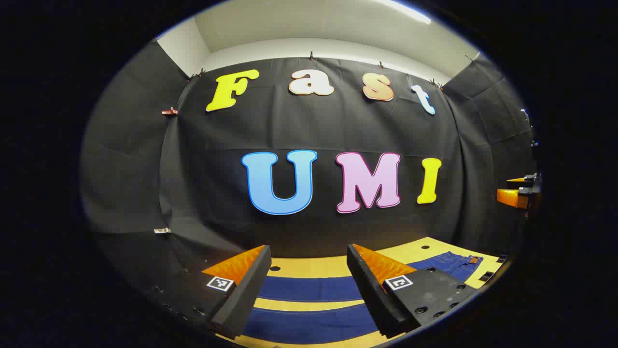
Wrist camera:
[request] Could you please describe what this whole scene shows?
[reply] This is a round, fisheye view of a space hung with black cloth, where colourful cut-out letters spell "Fast UMI". Two dark gripper fingers with orange parts and small black-and-white markers reach in from the bottom. Below the cloth is a yellowish surface with dark blue areas, and a pale ceiling with a light is visible at the top.
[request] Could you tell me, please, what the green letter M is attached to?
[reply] The M is pink, and it's on black cloth.
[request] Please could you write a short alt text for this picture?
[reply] Fisheye view of a gripper facing colourful letters on a black cloth backdrop.
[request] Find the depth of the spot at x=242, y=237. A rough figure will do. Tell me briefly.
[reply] The spot at x=242, y=237 is at a depth of 72 cm.
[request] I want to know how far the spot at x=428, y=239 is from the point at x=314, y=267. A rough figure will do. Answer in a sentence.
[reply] Going straight from the spot at x=428, y=239 to the point at x=314, y=267 covers 78 cm.
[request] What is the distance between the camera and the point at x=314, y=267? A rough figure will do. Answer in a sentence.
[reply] The camera sees the point at x=314, y=267 at a depth of 67 cm.
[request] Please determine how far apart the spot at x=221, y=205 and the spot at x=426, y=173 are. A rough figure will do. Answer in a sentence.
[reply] The segment joining the spot at x=221, y=205 and the spot at x=426, y=173 has a length of 114 cm.
